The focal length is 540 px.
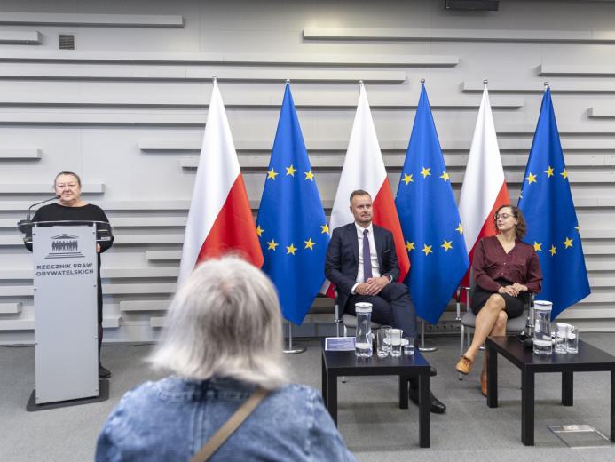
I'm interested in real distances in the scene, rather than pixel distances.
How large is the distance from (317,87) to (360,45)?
526 millimetres

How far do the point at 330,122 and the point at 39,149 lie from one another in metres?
2.42

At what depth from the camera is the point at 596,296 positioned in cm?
483

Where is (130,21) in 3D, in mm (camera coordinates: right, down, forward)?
(-1459, -1727, 4463)

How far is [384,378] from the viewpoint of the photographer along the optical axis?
3.72 meters

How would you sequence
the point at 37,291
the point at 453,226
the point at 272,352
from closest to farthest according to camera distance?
the point at 272,352 → the point at 37,291 → the point at 453,226

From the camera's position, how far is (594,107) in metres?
4.73

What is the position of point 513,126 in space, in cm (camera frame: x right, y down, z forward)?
(181, -92, 473)

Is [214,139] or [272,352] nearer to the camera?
[272,352]

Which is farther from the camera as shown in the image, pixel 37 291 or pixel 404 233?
pixel 404 233

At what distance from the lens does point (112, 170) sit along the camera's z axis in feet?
14.9

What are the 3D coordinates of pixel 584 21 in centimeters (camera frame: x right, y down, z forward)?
(244, -184, 475)

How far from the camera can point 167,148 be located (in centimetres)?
451

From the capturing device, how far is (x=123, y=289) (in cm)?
456

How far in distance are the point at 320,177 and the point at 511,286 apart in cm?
183

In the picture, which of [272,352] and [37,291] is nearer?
[272,352]

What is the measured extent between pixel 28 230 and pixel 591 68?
182 inches

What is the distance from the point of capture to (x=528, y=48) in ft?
15.6

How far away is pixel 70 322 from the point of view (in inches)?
125

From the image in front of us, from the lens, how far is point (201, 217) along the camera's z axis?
4.18 m

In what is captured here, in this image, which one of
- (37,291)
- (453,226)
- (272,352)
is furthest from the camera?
(453,226)

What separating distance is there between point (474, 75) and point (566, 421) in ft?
9.82

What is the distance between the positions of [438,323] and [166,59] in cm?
324
